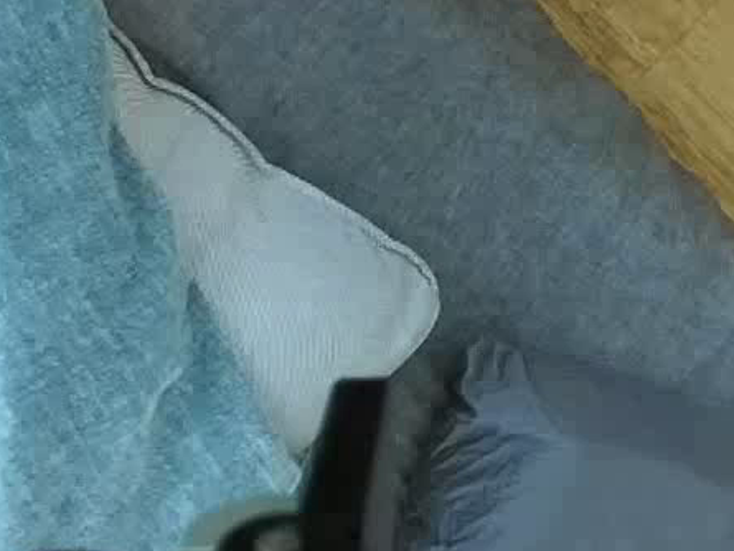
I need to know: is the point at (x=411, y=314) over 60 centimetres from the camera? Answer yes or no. yes
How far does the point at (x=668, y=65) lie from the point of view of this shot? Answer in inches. 55 inches
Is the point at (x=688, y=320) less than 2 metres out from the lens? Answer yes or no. yes
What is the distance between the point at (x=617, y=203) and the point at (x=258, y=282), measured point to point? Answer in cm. 36 centimetres
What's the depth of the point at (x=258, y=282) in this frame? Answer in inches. 29 inches
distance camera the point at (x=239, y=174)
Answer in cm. 75 centimetres
